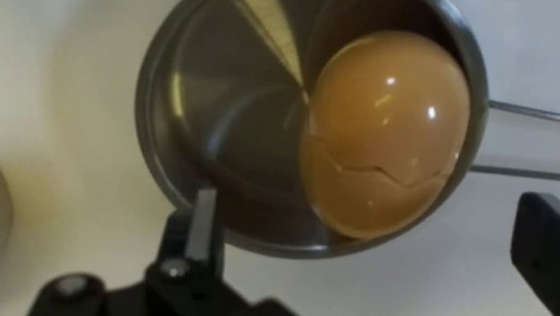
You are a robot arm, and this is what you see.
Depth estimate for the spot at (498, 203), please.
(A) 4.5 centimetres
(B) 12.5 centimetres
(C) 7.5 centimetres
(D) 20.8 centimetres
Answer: D
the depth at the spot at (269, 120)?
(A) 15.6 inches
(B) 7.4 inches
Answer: B
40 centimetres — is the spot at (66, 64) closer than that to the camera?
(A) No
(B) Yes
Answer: B
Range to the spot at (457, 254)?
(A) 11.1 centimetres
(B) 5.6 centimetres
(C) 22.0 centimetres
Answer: C
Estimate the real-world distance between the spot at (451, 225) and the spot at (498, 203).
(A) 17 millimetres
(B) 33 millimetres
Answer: A
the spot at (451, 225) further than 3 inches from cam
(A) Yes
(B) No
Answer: A
